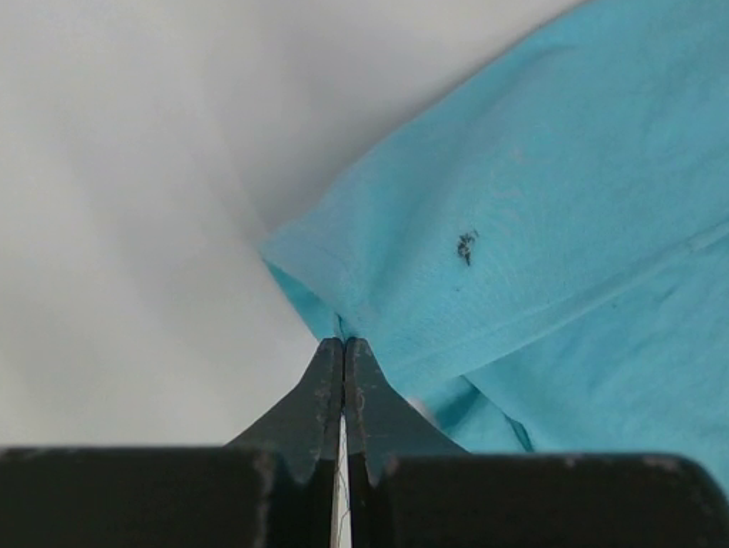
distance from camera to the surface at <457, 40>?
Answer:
approximately 0.248 meters
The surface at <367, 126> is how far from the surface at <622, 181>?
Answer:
approximately 0.123 meters
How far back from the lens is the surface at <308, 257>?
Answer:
approximately 0.250 meters
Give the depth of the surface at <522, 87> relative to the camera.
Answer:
approximately 0.251 meters
